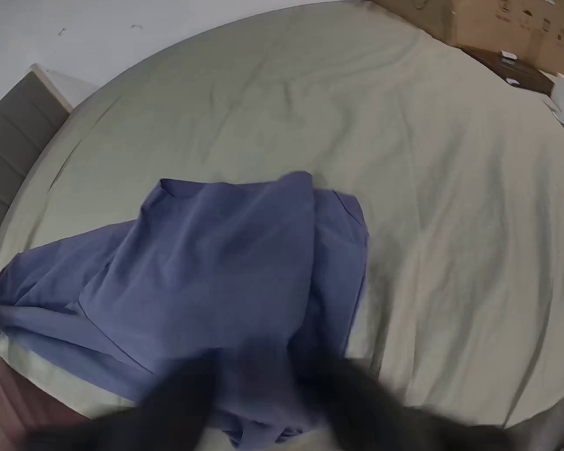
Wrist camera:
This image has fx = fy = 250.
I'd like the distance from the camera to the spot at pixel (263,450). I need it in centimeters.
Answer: Approximately 11.4 cm.
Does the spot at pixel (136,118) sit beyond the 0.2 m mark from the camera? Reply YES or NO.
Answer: YES
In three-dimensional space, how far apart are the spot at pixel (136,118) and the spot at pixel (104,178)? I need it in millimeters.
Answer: Estimated: 169 mm.
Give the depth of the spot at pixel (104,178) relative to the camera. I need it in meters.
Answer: 0.333 m.
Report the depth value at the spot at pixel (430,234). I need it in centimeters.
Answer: I'd estimate 17.3 cm.
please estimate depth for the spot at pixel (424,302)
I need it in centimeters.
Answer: 14.8 cm, roughly.
